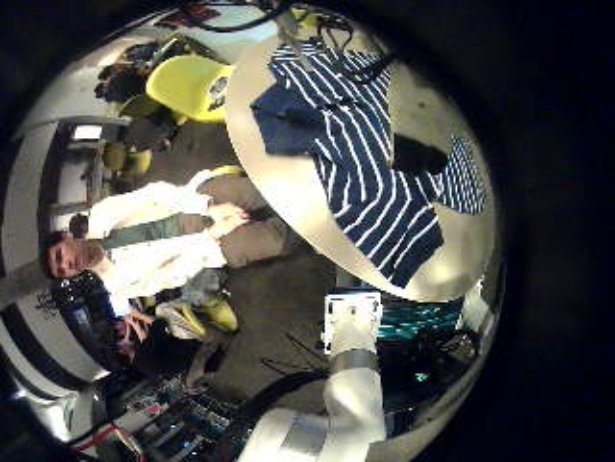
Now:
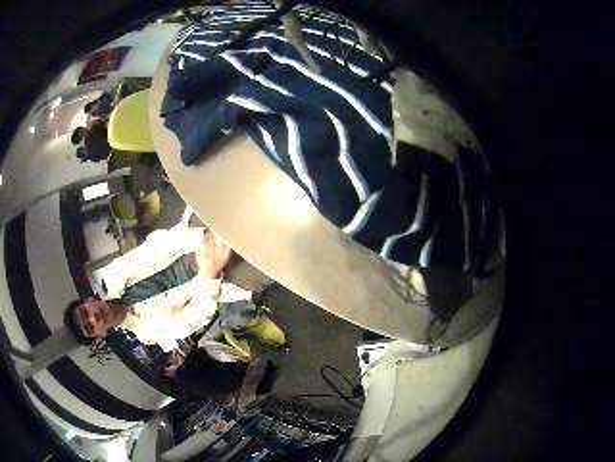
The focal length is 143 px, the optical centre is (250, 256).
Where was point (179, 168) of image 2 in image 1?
[250, 148]
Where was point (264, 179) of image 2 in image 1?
[311, 183]
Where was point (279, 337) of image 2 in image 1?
[232, 322]
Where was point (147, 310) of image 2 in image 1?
[124, 258]
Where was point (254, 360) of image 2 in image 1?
[207, 340]
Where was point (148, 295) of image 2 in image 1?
[132, 242]
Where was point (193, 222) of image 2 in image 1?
[202, 189]
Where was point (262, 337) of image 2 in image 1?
[215, 320]
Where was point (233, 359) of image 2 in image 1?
[189, 335]
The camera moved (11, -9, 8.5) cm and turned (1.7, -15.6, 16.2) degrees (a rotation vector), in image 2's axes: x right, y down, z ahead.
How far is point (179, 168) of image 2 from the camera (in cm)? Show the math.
In image 1: (250, 148)
Lens distortion: too large to triangulate
Depth by eye ≈ 17.4 cm
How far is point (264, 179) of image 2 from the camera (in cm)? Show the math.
In image 1: (311, 183)
Lens distortion: too large to triangulate
Depth by eye ≈ 10.8 cm
